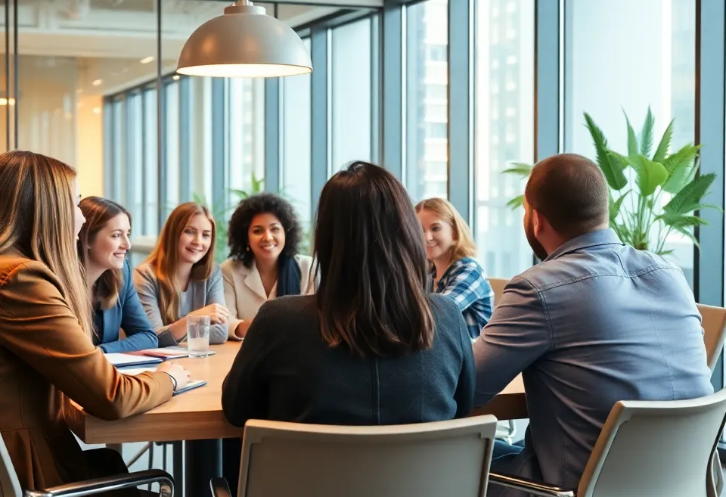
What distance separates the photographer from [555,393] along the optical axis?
2146 millimetres

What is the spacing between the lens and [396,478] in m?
1.69

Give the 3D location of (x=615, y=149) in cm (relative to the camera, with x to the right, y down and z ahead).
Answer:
(145, -57, 575)

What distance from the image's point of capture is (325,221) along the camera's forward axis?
74.6 inches

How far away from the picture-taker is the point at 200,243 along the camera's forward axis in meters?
3.85

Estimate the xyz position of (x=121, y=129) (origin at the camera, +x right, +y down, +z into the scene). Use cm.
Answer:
(-176, -87, 719)

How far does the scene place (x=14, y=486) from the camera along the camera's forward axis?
6.03 feet

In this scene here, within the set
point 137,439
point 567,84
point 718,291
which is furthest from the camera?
point 567,84

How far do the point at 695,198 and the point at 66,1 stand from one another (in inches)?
177

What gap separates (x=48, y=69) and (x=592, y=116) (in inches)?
147

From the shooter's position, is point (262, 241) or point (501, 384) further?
point (262, 241)

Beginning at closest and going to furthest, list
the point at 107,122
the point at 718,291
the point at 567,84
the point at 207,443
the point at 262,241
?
the point at 207,443
the point at 262,241
the point at 718,291
the point at 567,84
the point at 107,122

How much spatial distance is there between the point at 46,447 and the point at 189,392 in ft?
1.33

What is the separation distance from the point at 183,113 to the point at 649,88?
3.51 meters

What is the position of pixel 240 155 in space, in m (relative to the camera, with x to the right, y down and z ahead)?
(-0.96, -0.73, 7.73)

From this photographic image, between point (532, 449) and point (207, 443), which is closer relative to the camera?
point (532, 449)

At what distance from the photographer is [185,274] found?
155 inches

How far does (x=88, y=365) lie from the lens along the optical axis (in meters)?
1.97

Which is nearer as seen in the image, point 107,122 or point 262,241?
point 262,241

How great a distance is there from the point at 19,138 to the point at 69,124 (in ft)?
1.21

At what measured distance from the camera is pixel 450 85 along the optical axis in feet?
22.5

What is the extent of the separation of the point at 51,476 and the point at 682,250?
155 inches

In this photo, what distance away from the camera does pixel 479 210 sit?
6825mm
